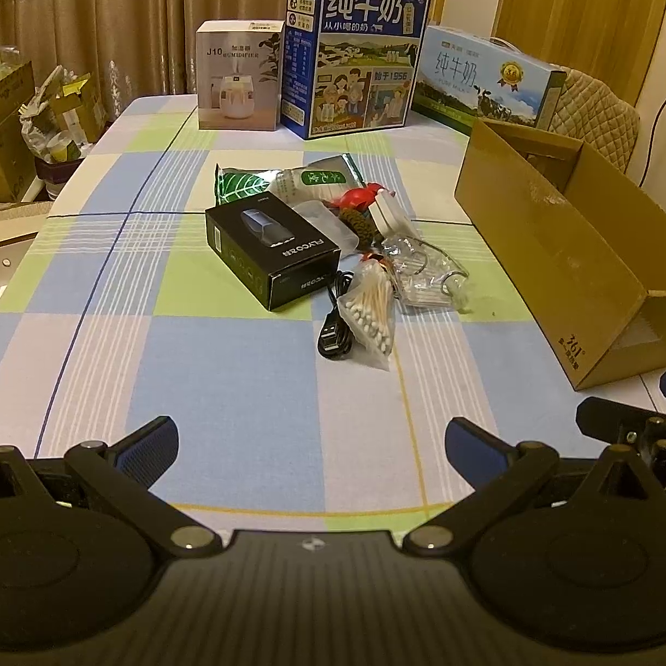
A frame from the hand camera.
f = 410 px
Would you mind estimating how wide the black shaver box near (272, 254) is? Report lengths in centimeters. Digits only.
8.7
Between the green leaf packet near (242, 183) and the humidifier box near (239, 77), how far is it? Report lengths in centimeters. Digits only.
24.7
How much distance separates the camera from the open cardboard box near (581, 271)? Report lengths in centimeters. Digits only.
31.4
Distance, the open cardboard box near (581, 271) to the black shaver box near (272, 254)? Report lengths in centimeters. Digits only.
28.5
